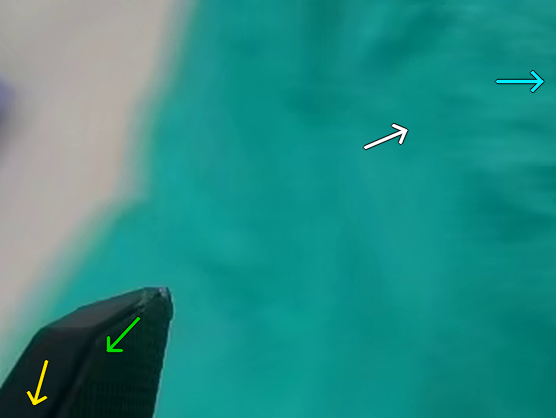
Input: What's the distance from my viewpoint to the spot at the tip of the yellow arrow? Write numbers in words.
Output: Seven centimetres
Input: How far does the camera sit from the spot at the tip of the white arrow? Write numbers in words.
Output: Twenty-six centimetres
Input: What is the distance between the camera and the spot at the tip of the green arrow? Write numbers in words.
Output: Eight centimetres
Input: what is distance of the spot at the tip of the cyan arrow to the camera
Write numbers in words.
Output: Twenty-five centimetres
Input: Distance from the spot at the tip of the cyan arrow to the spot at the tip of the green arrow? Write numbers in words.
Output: Twenty-two centimetres
